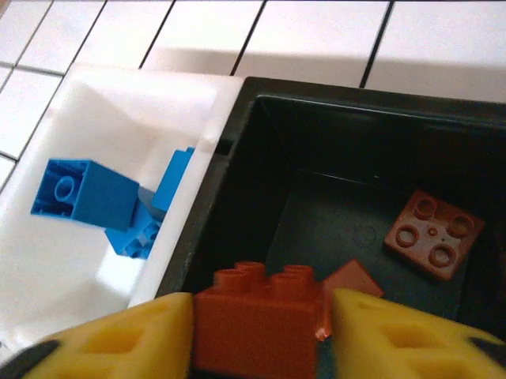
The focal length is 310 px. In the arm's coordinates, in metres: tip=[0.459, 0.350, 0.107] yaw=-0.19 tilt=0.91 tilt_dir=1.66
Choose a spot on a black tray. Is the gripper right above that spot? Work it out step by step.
Black tray: pixel (356, 138)
Spot straight below the gripper: (259, 307)
Error right in the picture ≈ 0.036 m
Error up in the picture ≈ 0.067 m
Picture right, in the arm's axes = (cos(yaw), sin(yaw)) = (cos(-0.19), sin(-0.19)) = (0.982, -0.189)
Picture up, in the arm's axes = (-sin(yaw), cos(yaw)) = (0.189, 0.982)
Move = error right * picture right + error up * picture up = 0.036 * (0.982, -0.189) + 0.067 * (0.189, 0.982) = (0.048, 0.059) m
New position = tip + move = (0.459, 0.350) + (0.048, 0.059) = (0.507, 0.409) m
Distance to move = sqrt(0.048^2 + 0.059^2) = 0.076 m
Lined up (within 0.02 m)? 0.076 >= 0.02, so no
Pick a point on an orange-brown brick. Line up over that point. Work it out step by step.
Orange-brown brick: pixel (257, 312)
Spot straight below the gripper: (259, 307)
Error right in the picture ≈ 0.004 m
Error up in the picture ≈ -0.001 m
Picture right, in the arm's axes = (cos(yaw), sin(yaw)) = (cos(-0.19), sin(-0.19)) = (0.982, -0.189)
Picture up, in the arm's axes = (-sin(yaw), cos(yaw)) = (0.189, 0.982)
Move = error right * picture right + error up * picture up = 0.004 * (0.982, -0.189) + (-0.001) * (0.189, 0.982) = (0.004, -0.002) m
New position = tip + move = (0.459, 0.350) + (0.004, -0.002) = (0.463, 0.348) m
Distance to move = sqrt(0.004^2 + (-0.002)^2) = 0.004 m
Lined up to begin with (within 0.02 m)? 0.004 < 0.02, so yes
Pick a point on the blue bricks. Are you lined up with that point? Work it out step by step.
Blue bricks: pixel (83, 193)
Spot straight below the gripper: (259, 307)
Error right in the picture ≈ -0.097 m
Error up in the picture ≈ 0.058 m
Picture right, in the arm's axes = (cos(yaw), sin(yaw)) = (cos(-0.19), sin(-0.19)) = (0.982, -0.189)
Picture up, in the arm's axes = (-sin(yaw), cos(yaw)) = (0.189, 0.982)
Move = error right * picture right + error up * picture up = -0.097 * (0.982, -0.189) + 0.058 * (0.189, 0.982) = (-0.084, 0.075) m
New position = tip + move = (0.459, 0.350) + (-0.084, 0.075) = (0.375, 0.425) m
Distance to move = sqrt((-0.084)^2 + 0.075^2) = 0.113 m
Lined up (within 0.02 m)? 0.113 >= 0.02, so no
